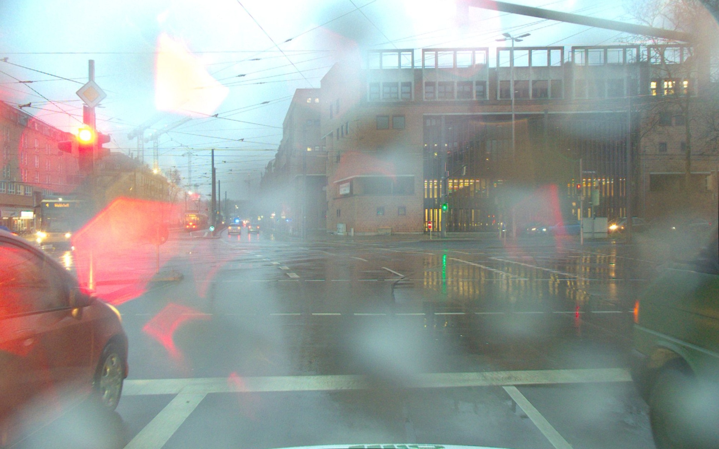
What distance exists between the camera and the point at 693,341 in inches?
142

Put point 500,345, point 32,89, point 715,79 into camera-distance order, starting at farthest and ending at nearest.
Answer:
point 715,79, point 32,89, point 500,345

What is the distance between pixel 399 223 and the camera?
6863 centimetres

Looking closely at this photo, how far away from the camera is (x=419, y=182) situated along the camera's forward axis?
68.5m

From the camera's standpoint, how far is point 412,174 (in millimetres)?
68581

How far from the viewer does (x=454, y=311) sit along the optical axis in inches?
402

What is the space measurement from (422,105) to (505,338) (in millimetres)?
62385

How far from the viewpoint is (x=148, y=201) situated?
1271cm

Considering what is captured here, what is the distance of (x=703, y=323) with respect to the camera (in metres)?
3.51

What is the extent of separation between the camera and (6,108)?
37.8 feet

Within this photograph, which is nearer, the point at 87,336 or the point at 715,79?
the point at 87,336

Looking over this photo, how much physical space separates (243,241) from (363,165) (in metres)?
16.9

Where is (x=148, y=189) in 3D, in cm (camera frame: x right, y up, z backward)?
(-455, 63, -1269)

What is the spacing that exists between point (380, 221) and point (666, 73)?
5353cm

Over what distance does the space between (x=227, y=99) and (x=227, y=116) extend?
358 mm

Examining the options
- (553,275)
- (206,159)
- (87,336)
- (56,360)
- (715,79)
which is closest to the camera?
(56,360)

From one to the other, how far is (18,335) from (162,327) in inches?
198

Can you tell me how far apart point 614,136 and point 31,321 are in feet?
163

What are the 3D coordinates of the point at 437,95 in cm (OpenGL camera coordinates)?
(820, 1353, -6853)

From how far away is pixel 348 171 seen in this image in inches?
2850

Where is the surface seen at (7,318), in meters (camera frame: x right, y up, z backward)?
(-2.00, -0.52, -3.38)

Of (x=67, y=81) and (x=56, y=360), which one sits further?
(x=67, y=81)

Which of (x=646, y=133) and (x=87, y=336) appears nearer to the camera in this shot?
(x=87, y=336)
